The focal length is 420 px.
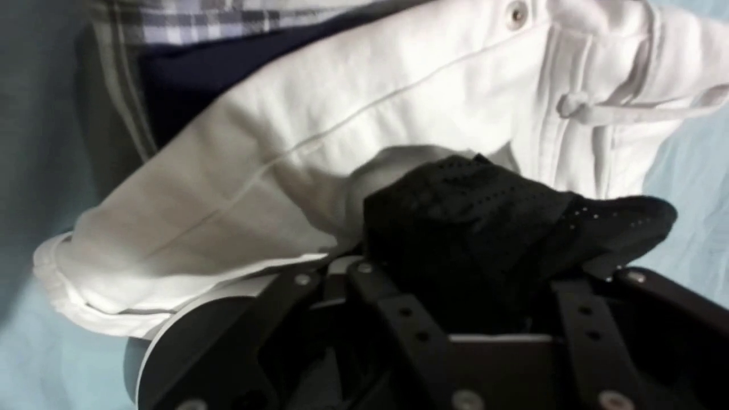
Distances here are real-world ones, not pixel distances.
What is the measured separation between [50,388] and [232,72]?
0.207 meters

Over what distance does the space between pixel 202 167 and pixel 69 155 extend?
0.292 ft

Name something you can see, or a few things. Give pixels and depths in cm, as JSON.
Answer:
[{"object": "white shorts", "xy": [410, 91], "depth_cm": 17.3}]

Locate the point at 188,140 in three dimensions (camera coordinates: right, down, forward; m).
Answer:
(-0.067, -0.024, 0.157)

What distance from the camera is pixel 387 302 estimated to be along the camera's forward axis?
100 mm

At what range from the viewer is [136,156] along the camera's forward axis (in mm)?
212

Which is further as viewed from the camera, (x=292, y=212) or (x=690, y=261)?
(x=690, y=261)

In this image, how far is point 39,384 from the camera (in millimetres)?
228

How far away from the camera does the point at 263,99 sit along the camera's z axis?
15.6 centimetres

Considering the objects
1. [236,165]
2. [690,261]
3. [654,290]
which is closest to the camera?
[654,290]

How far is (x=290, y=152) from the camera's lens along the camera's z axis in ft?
0.528

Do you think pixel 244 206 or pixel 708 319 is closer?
pixel 708 319

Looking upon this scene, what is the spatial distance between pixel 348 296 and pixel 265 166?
6.8cm

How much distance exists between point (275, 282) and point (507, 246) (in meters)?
0.067

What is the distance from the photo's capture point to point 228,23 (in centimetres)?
16.6

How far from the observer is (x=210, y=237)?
169mm

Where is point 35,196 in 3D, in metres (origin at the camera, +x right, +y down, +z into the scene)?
(-0.157, -0.004, 0.198)

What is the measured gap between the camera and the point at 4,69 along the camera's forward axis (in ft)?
0.585
